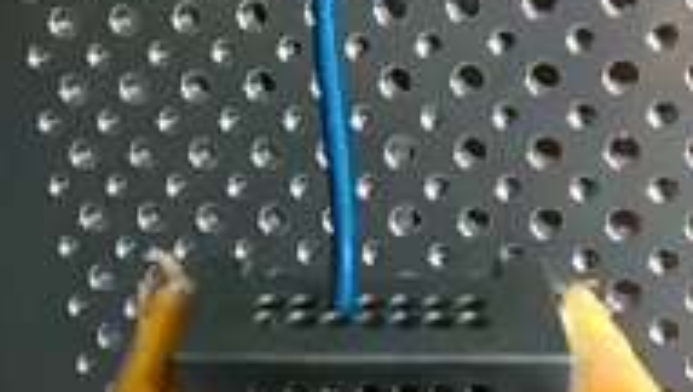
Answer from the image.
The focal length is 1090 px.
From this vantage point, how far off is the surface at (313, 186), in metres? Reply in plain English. The range from the camera to the surface at (313, 186) is 0.315 m.
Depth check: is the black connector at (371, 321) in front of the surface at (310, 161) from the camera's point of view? Yes
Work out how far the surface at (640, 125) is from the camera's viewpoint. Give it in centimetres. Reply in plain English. The distance from the camera to the surface at (640, 125) is 28.3 cm.
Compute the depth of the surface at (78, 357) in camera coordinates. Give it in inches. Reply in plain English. The surface at (78, 357) is at a depth of 14.0 in.
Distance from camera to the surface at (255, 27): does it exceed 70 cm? No
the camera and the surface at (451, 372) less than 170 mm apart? Yes
